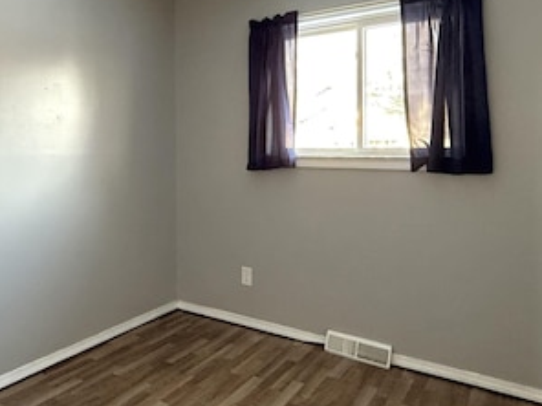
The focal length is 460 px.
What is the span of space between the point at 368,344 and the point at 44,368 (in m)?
1.93

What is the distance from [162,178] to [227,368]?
1.46m

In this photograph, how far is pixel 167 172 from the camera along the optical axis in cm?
357

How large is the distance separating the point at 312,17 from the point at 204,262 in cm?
196

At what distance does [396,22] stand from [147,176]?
1977mm

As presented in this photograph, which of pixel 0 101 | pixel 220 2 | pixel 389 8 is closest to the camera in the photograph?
pixel 0 101

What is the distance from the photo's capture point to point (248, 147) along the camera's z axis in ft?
10.9

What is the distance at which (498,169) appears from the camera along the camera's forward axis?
2603 mm

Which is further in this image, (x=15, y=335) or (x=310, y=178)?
(x=310, y=178)

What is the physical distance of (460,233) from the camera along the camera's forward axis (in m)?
2.74

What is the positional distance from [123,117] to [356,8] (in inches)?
66.8

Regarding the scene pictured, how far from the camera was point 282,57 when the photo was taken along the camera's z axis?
3067 mm

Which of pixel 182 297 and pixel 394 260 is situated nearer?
pixel 394 260

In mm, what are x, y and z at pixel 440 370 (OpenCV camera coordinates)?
(896, 897, 2883)

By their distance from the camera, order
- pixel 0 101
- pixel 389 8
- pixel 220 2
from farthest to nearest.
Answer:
pixel 220 2, pixel 389 8, pixel 0 101

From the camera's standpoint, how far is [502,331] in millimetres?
2714

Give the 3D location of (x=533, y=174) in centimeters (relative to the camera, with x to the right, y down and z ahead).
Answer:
(127, -17, 254)

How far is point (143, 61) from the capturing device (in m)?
3.22

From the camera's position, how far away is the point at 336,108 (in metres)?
3.07

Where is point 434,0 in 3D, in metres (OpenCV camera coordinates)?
(0.88, -1.13, 2.60)

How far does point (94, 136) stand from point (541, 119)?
251cm

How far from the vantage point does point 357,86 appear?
2980 mm

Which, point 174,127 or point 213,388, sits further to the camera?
point 174,127
